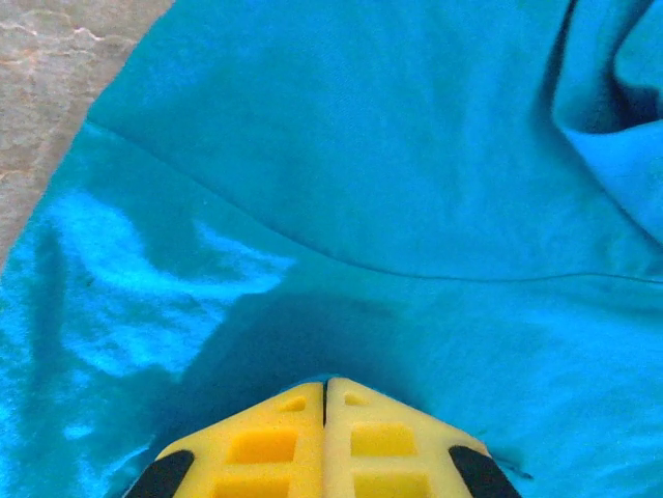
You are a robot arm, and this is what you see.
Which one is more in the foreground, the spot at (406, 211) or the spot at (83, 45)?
the spot at (83, 45)
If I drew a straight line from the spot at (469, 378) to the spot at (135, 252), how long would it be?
12 centimeters
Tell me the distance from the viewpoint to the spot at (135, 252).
10 centimeters
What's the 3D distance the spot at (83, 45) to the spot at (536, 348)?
18 centimeters
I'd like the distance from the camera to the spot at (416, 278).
13 centimeters
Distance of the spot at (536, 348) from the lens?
16 centimeters
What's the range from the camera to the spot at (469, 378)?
15 centimeters
